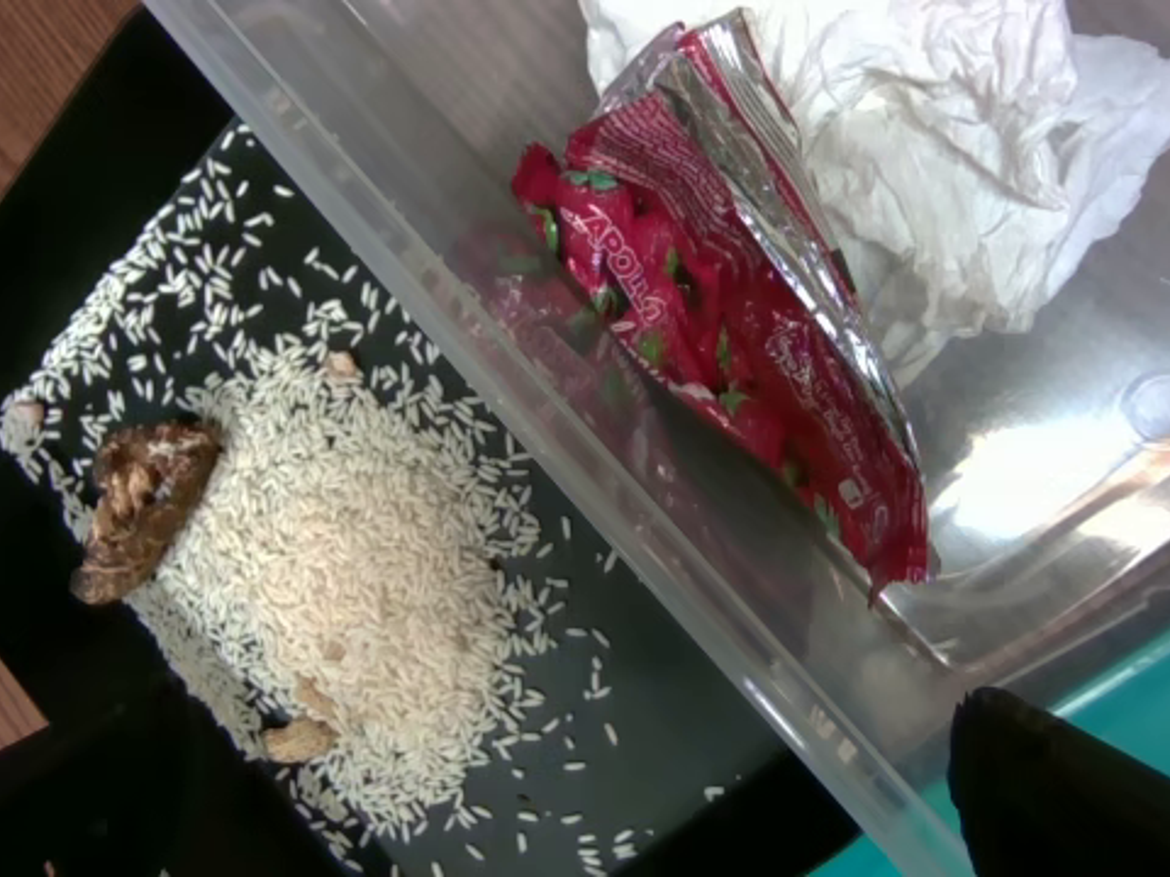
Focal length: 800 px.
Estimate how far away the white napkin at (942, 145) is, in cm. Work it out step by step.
Real span ≈ 7.5 cm
Endpoints: (820, 195), (1162, 58)
Span in the image = √((1162 - 820)² + (195 - 58)²) = 368 px
Depth = focal length · real span / span in the image = 800 · 7.5 / 368 = 16.3 cm
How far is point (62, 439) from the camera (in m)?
0.271
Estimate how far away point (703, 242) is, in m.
0.170
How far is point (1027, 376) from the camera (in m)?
0.193
